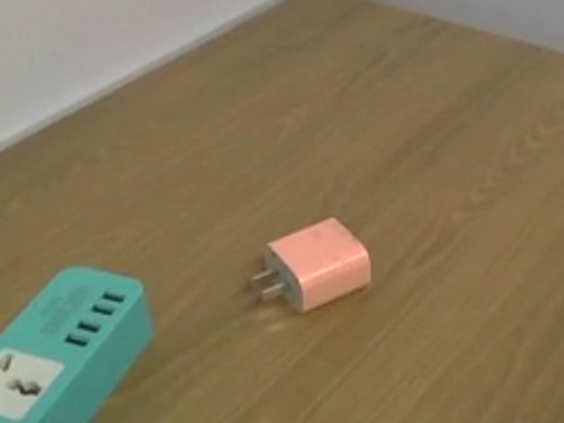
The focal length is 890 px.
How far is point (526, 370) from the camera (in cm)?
43.5
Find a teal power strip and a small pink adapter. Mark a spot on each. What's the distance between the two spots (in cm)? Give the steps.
Teal power strip: pixel (37, 385), depth ≈ 38.5 cm
Small pink adapter: pixel (315, 262), depth ≈ 46.0 cm
Offset in the image plane ≈ 12.6 cm
Depth offset = 46.0 − 38.5 = 7.5 cm
Straight-line distance = √(offset in the image plane² + depth offset²) = √(12.6² + 7.5²) = 14.7 cm
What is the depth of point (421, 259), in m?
0.504
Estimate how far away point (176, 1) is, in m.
0.739
